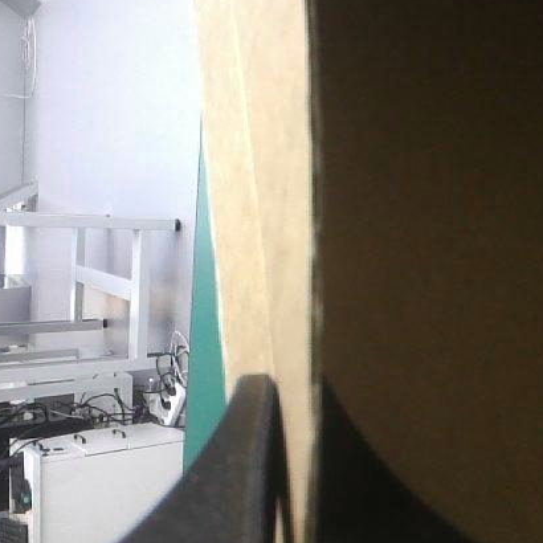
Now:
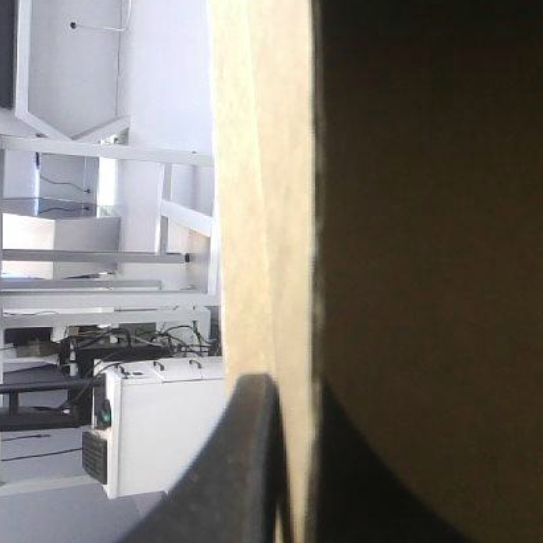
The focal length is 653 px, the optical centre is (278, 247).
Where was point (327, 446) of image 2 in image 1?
on the gripper
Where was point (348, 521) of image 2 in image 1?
on the gripper
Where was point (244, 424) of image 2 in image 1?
on the gripper
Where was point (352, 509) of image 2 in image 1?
on the gripper
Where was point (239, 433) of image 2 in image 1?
on the gripper
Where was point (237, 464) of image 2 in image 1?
on the gripper
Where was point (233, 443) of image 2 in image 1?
on the gripper
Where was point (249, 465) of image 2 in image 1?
on the gripper
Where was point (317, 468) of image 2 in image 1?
on the gripper
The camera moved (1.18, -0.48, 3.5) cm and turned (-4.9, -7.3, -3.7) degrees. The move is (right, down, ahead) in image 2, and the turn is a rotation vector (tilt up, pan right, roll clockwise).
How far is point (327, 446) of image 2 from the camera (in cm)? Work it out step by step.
Same point in image 1: it moves with the camera, so can't triangulate
Depth ≈ 8.8 cm
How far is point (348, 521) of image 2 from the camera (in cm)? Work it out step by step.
Same point in image 1: it moves with the camera, so can't triangulate
Depth ≈ 7.2 cm
